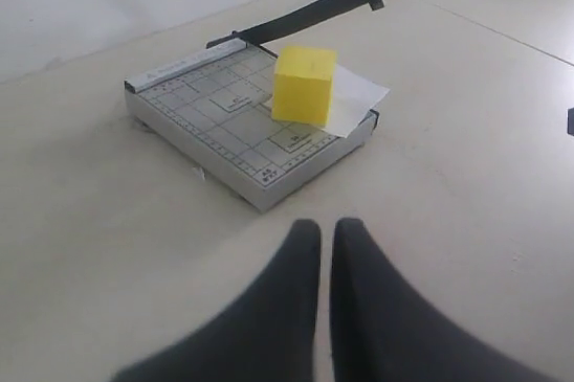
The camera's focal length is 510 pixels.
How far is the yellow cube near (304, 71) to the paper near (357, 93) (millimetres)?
98 mm
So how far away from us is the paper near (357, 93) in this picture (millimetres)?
597 mm
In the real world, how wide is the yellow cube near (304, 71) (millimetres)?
57 mm
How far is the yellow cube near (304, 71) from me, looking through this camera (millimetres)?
520 mm
